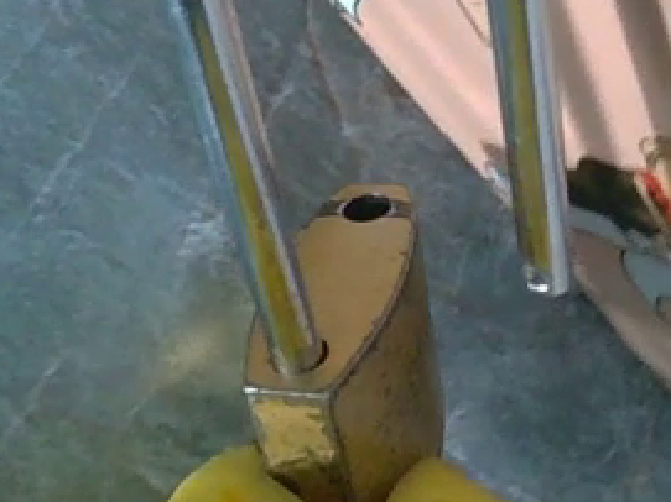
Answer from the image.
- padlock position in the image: x=362, y=312
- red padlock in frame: No
